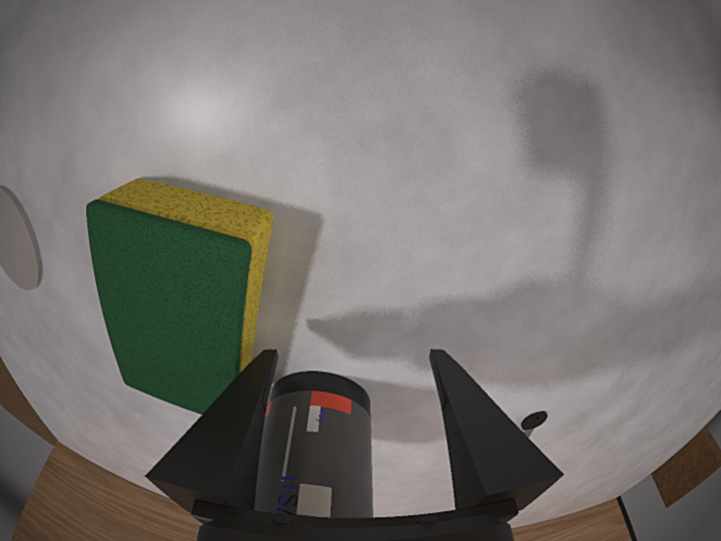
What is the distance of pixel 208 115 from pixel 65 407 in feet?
1.349

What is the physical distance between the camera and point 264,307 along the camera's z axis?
14.9 centimetres

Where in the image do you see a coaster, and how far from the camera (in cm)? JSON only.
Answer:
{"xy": [18, 243], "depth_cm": 12.3}

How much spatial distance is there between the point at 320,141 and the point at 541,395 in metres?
0.221

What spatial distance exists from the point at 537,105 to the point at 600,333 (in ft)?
0.505

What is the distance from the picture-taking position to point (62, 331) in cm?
16.7

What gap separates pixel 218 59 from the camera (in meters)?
0.092

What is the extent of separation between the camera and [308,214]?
0.411ft

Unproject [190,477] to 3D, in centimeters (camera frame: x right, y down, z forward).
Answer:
(-4.7, 5.7, 6.4)

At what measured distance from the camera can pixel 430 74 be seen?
0.318ft

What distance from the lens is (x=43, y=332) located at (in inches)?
6.71

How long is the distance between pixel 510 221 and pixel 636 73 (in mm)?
105

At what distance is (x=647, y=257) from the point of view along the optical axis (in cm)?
13.4

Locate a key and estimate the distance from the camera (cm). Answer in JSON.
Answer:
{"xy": [533, 422], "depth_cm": 20.6}

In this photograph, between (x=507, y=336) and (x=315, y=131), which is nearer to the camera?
(x=315, y=131)

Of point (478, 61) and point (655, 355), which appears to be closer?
point (478, 61)

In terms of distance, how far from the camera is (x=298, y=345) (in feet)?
0.530

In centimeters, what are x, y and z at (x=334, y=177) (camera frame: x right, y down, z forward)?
(-1.0, -3.6, 11.8)

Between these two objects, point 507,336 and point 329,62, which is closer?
point 329,62

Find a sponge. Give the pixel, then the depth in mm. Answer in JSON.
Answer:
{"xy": [178, 287], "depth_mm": 100}

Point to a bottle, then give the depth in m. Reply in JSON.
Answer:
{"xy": [316, 448], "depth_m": 0.129}
